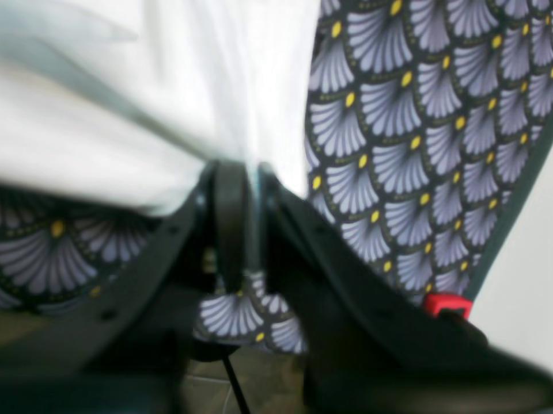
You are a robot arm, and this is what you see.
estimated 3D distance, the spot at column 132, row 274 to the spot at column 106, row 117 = 0.063 m
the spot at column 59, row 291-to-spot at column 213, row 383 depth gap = 0.929 m
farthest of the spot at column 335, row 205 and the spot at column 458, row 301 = the spot at column 458, row 301
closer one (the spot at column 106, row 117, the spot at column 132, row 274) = the spot at column 132, row 274
